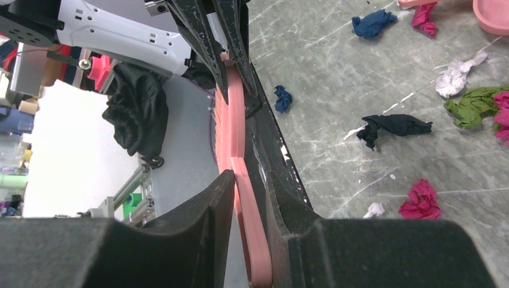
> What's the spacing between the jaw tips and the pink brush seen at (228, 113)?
~4.3 centimeters
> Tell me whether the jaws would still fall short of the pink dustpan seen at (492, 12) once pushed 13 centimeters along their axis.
Yes
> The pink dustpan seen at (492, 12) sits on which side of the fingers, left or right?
Right
